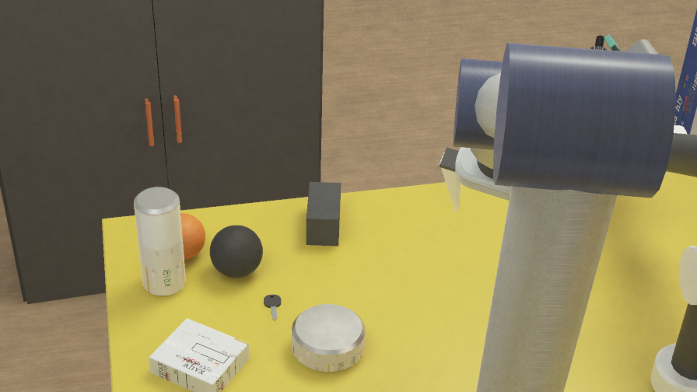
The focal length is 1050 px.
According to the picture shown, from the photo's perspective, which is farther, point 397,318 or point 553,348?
point 397,318

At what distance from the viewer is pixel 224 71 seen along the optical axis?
223.5cm

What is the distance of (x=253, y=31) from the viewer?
86.52 inches

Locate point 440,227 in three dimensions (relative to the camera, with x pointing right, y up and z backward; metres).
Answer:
(0.125, -0.043, -1.424)

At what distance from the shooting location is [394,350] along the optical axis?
4.037 feet

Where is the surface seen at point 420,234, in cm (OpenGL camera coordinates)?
(9.7, -5.2, -141.0)

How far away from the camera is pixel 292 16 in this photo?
2.202m

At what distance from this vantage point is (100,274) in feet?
8.084

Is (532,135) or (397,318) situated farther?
(397,318)

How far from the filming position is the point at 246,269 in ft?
4.253

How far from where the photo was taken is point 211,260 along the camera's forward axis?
1304mm

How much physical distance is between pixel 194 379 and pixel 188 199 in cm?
128.0

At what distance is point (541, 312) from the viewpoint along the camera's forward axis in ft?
2.126

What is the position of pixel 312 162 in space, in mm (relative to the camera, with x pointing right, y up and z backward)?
(-84, 78, -2433)

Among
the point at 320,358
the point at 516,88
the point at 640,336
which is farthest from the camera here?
the point at 640,336

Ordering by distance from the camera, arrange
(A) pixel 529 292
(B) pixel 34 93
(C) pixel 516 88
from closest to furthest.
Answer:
(C) pixel 516 88 < (A) pixel 529 292 < (B) pixel 34 93

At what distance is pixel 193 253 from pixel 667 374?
58.9 centimetres

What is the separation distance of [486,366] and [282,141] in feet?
5.547

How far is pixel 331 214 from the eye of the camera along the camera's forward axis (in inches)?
53.76

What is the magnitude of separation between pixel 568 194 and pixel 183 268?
78.8 centimetres

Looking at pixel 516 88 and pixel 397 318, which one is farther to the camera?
pixel 397 318

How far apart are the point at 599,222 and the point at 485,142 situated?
321mm

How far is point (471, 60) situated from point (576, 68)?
0.373 m
